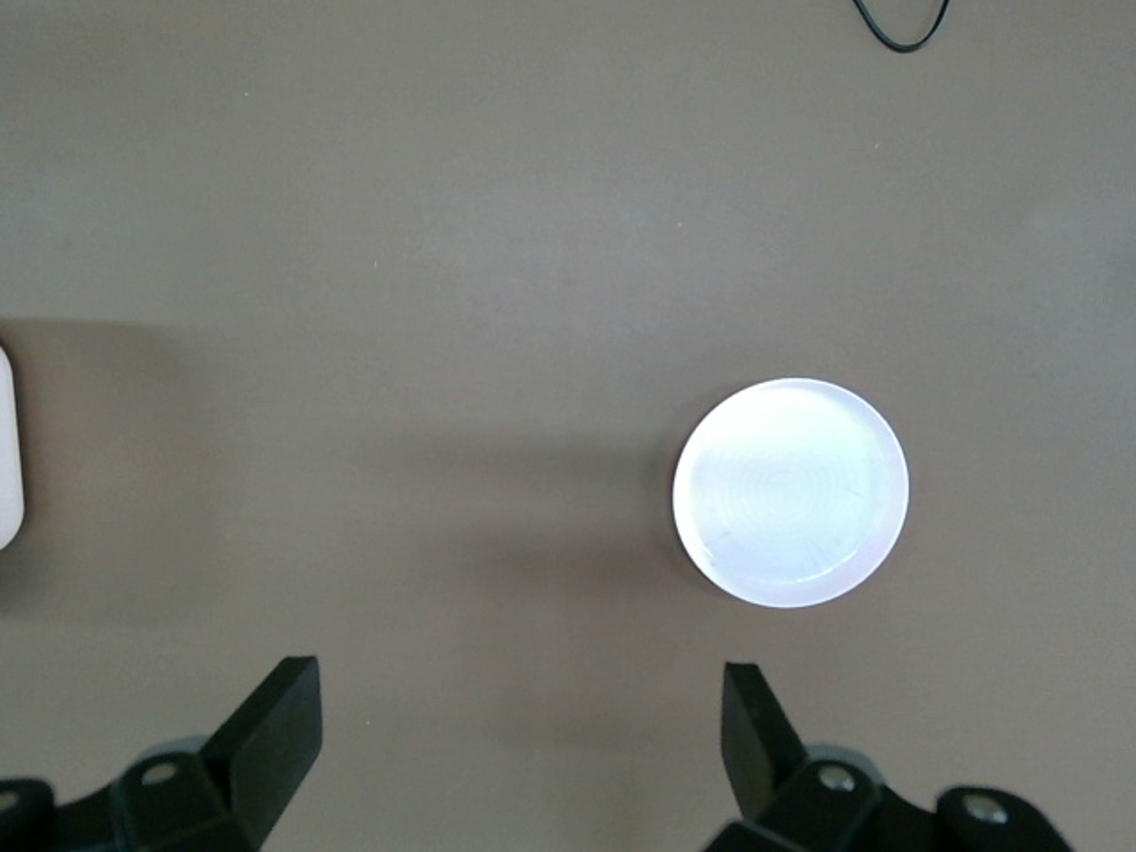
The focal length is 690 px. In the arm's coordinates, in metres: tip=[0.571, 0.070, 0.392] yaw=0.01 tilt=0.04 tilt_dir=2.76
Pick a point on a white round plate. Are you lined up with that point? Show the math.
White round plate: pixel (790, 478)
Spot straight below the gripper: (571, 452)
Error right in the image ~ 0.176 m
Error up in the image ~ -0.023 m
Image right, in the arm's axes = (cos(yaw), sin(yaw)) = (cos(0.01), sin(0.01)) = (1.000, 0.010)
Image up, in the arm's axes = (-sin(yaw), cos(yaw)) = (-0.010, 1.000)
Move = error right * image right + error up * image up = 0.176 * (1.000, 0.010) + (-0.023) * (-0.010, 1.000) = (0.176, -0.021) m
Target = tip + move = (0.571, 0.070) + (0.176, -0.021) = (0.747, 0.049) m
Distance to move = sqrt(0.176**2 + (-0.021)**2) = 0.177 m
Lined up (within 0.02 m)? 0.177 >= 0.02, so no
